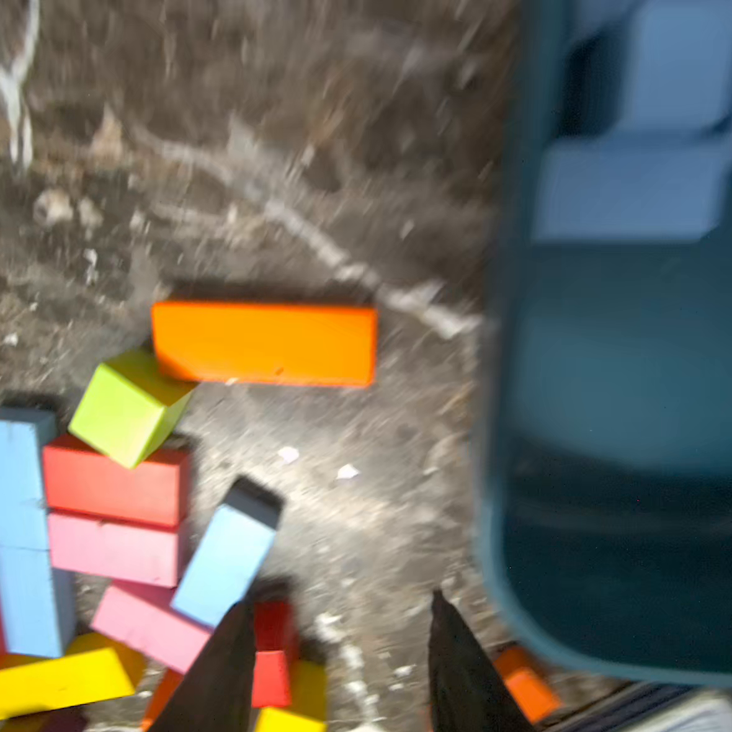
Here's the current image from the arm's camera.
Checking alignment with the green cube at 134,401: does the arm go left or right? left
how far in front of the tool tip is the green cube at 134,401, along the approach 75 millimetres
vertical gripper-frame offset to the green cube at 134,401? 11 millimetres up
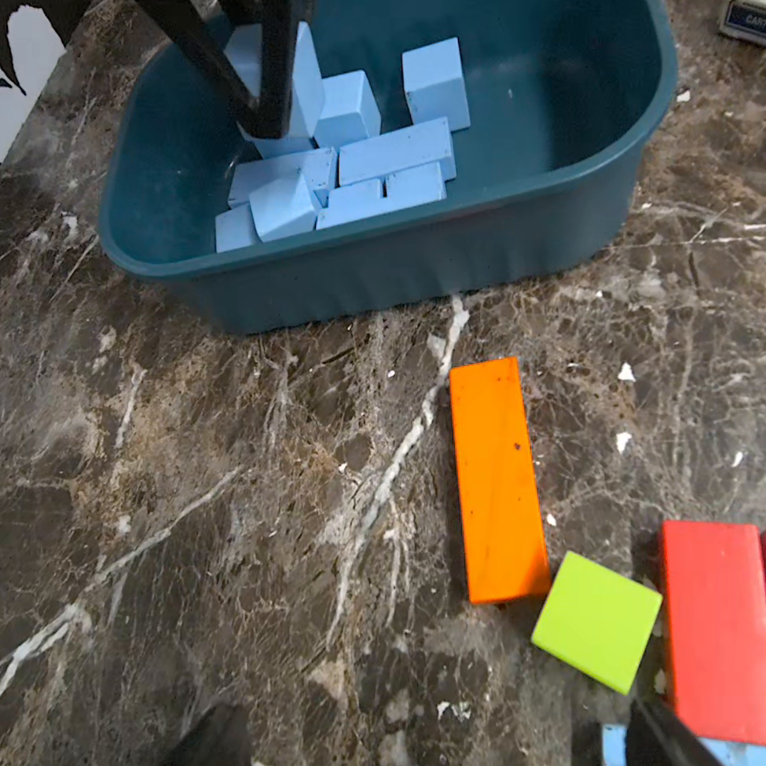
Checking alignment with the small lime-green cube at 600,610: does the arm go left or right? right
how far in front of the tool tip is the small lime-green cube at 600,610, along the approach 57 millimetres
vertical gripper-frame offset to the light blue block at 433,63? 120 millimetres up
